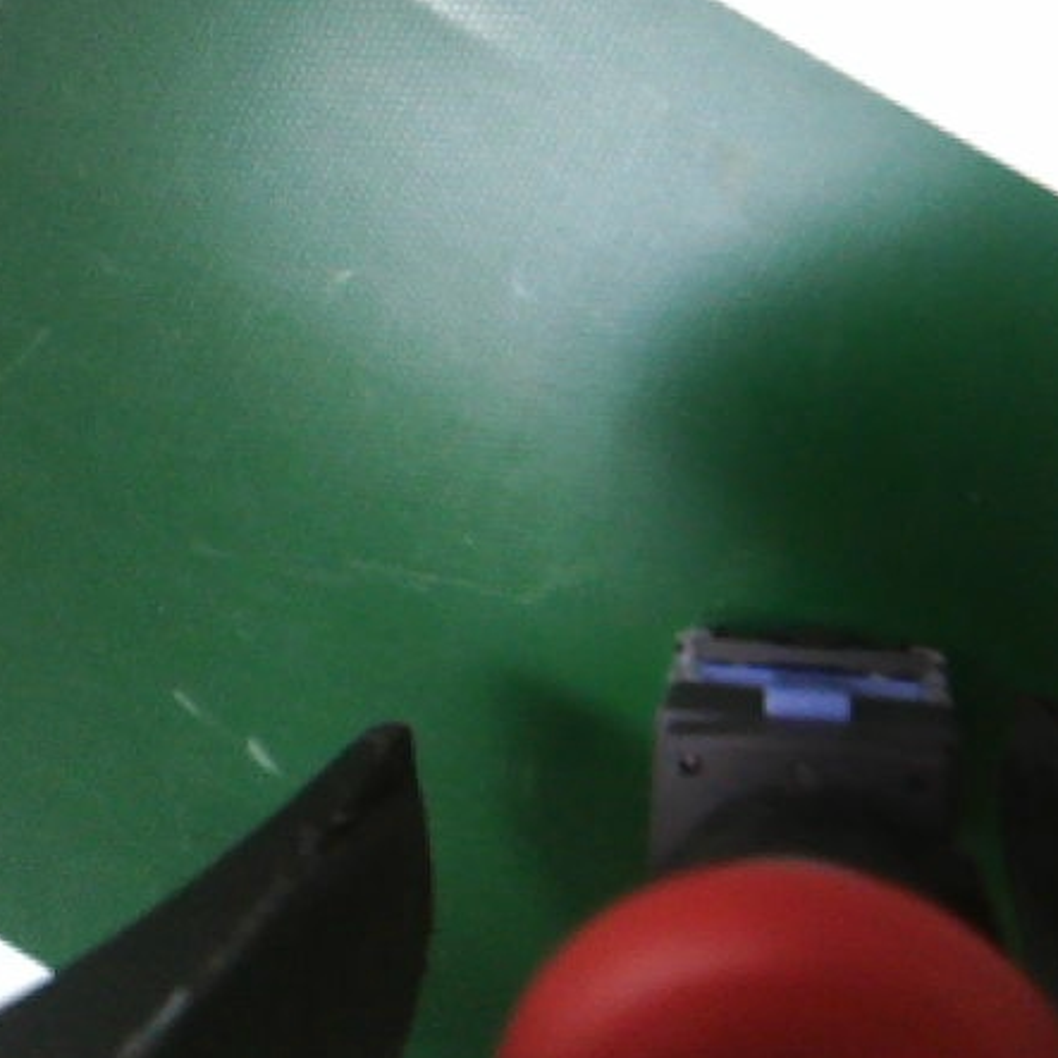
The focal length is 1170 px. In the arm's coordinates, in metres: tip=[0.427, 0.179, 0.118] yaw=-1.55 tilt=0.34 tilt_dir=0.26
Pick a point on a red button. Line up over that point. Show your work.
Red button: at (806, 989)
Where the gripper would land: (732, 806)
Error right in the picture ≈ 0.007 m
Error up in the picture ≈ 0.001 m
Picture right, in the arm's axes = (cos(yaw), sin(yaw)) = (cos(-1.55), sin(-1.55)) = (0.021, -1.000)
Picture up, in the arm's axes = (-sin(yaw), cos(yaw)) = (1.000, 0.021)
Move = error right × picture right + error up × picture up = 0.007 × (0.021, -1.000) + 0.001 × (1.000, 0.021) = (0.001, -0.007) m
Goal = tip + move = (0.427, 0.179) + (0.001, -0.007) = (0.428, 0.172) m
Length of the move = √(0.001² + (-0.007)²) = 0.007 m
Already lined up (within 0.02 m)? 0.007 < 0.02, so yes
